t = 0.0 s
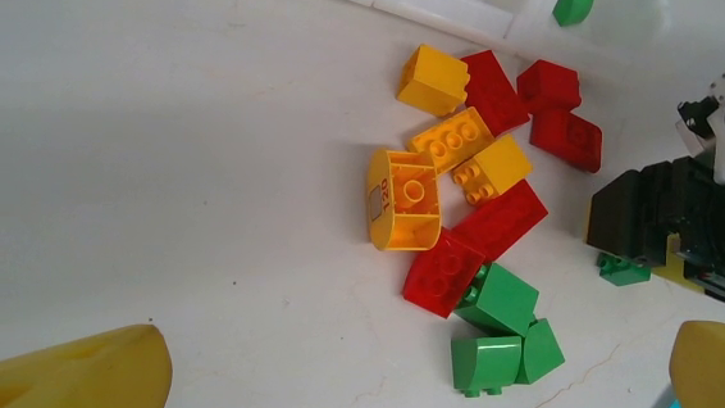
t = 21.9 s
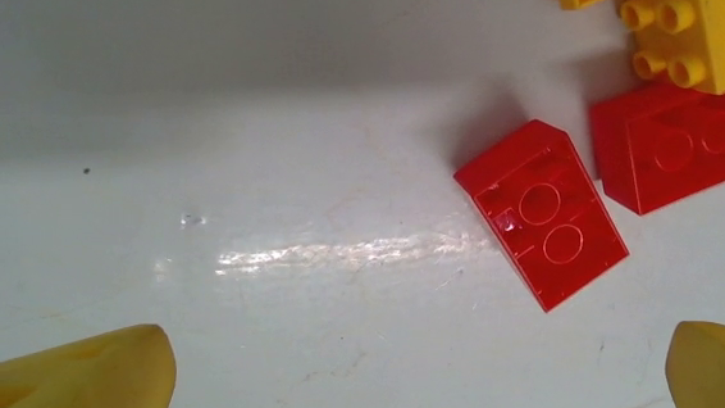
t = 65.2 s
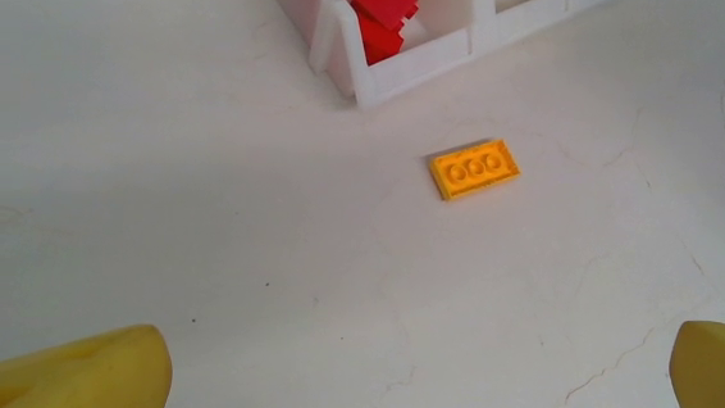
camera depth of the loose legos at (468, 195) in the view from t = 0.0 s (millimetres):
352
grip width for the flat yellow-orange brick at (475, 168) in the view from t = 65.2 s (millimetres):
33
